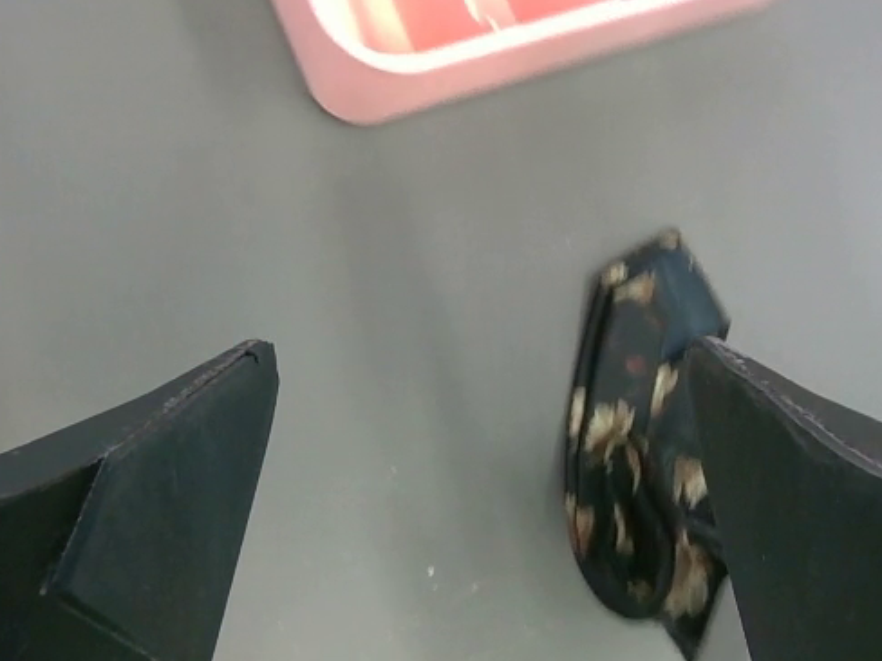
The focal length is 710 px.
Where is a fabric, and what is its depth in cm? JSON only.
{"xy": [642, 535], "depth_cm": 29.9}
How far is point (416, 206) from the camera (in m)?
0.325
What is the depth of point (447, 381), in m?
0.316
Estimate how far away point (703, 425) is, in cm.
13.8
